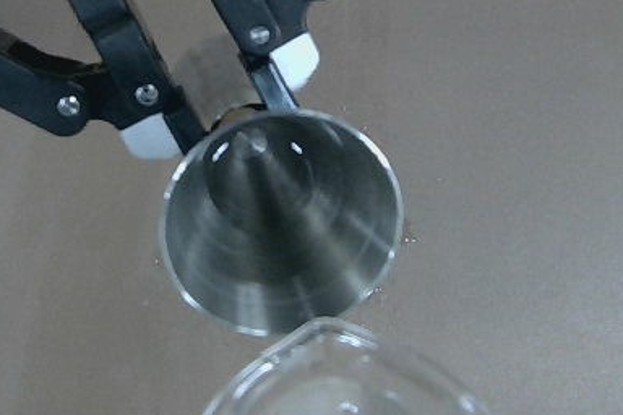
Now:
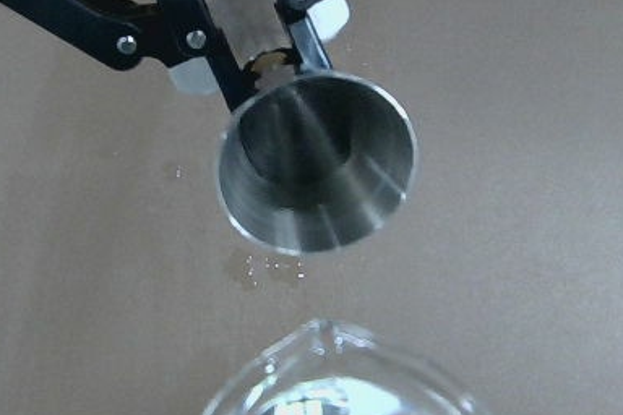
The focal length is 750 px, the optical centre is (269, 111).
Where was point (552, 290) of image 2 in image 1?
[599, 365]
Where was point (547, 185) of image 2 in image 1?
[578, 246]
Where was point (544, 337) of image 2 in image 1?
out of view
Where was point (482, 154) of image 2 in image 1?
[502, 217]
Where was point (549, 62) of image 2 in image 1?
[562, 112]
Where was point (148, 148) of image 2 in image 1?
[138, 235]
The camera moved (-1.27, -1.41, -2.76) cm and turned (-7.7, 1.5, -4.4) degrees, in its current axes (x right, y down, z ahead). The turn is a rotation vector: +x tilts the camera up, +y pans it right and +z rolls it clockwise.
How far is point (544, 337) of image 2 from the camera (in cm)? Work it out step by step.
In image 1: out of view, so can't triangulate
Estimated depth ~ 44.6 cm
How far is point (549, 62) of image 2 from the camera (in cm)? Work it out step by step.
In image 1: (562, 112)
Lens distortion: small
With the camera's turn undone = (562, 112) rotated by (7.7, -1.5, 4.4) degrees = (544, 33)
Shift in y = 33 - 62 = -29 px
Pixels from centre = 33 - 111 = -78 px
Depth = (focal length * move down - pixels from centre * move ahead) / shift = (750 * (-1.41) - (-78) * (-2.76)) / (-29) = (-1057.5 - 215.28) / (-29) = -1272.78 / (-29) = 43.9 cm
